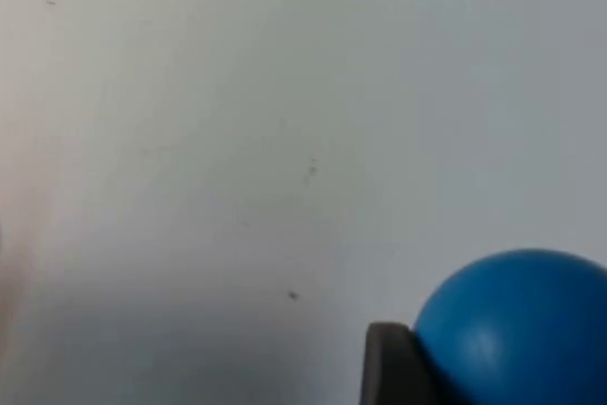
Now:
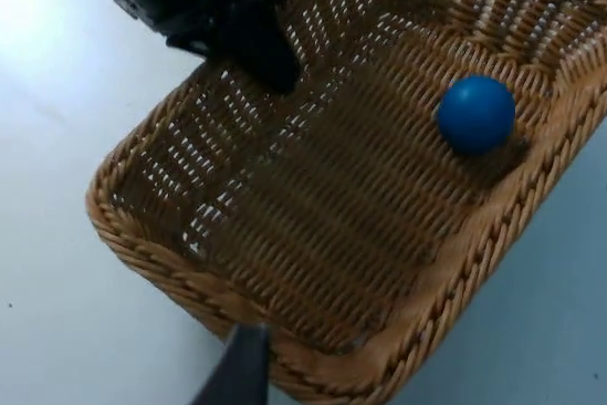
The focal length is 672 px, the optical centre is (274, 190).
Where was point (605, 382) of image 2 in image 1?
out of view
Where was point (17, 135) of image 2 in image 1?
out of view
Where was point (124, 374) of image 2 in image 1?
out of view
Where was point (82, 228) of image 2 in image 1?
out of view
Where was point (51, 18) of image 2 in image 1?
out of view
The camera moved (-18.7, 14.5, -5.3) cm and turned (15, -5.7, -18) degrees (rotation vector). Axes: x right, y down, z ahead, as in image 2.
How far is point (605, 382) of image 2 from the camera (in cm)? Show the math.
In image 1: out of view, so can't triangulate
Depth by eye ≈ 38.3 cm
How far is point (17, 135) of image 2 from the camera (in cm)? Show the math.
In image 1: out of view, so can't triangulate
Depth by eye ≈ 46.6 cm
